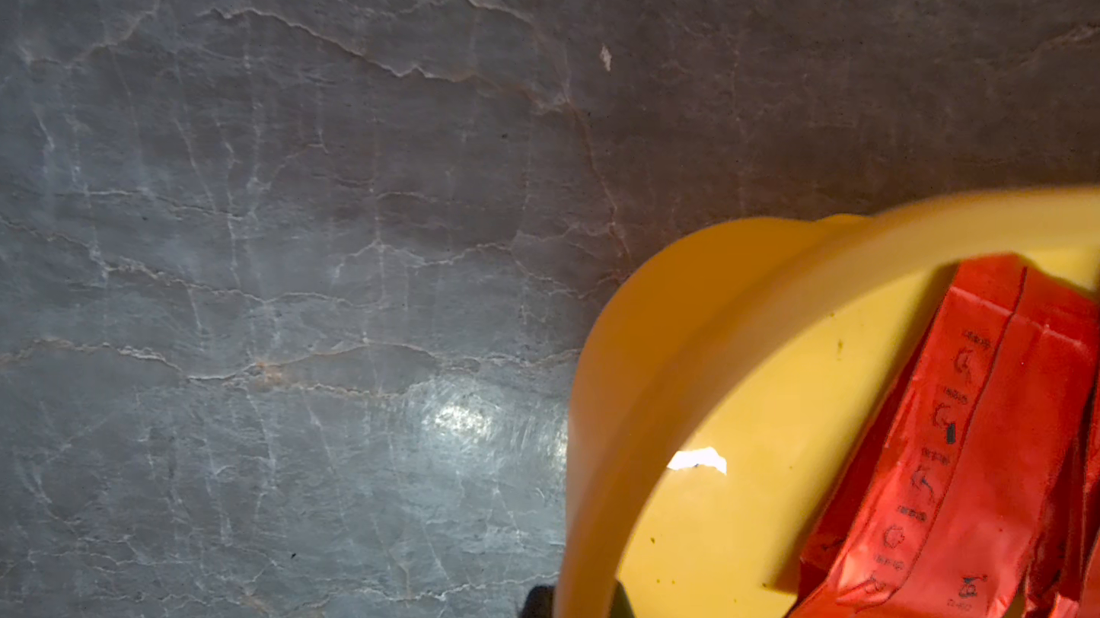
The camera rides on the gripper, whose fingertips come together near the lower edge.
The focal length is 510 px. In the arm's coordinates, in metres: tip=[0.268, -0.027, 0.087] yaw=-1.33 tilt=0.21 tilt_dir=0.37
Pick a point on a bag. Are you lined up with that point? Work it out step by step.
Bag: at (913, 559)
Spot straight below the gripper: (583, 419)
Gap right in the picture ≈ 0.085 m
Gap up in the picture ≈ -0.018 m
Picture right, in the arm's axes = (cos(yaw), sin(yaw)) = (cos(-1.33), sin(-1.33)) = (0.238, -0.971)
Picture up, in the arm's axes = (-sin(yaw), cos(yaw)) = (0.971, 0.238)
Move = gap right × picture right + gap up × picture up = 0.085 × (0.238, -0.971) + (-0.018) × (0.971, 0.238) = (0.003, -0.087) m
New position = tip + move = (0.268, -0.027) + (0.003, -0.087) = (0.271, -0.114) m
Distance to move = √(0.003² + (-0.087)²) = 0.087 m
Lined up (within 0.02 m)? 0.087 ≥ 0.02, so no
